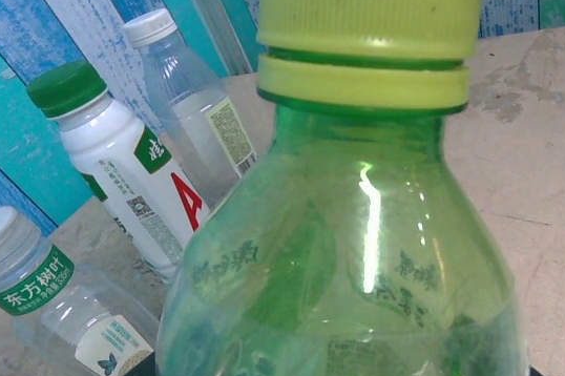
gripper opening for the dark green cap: 3.9 centimetres
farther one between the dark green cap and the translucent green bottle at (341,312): the dark green cap
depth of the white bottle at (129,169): 26.4 centimetres
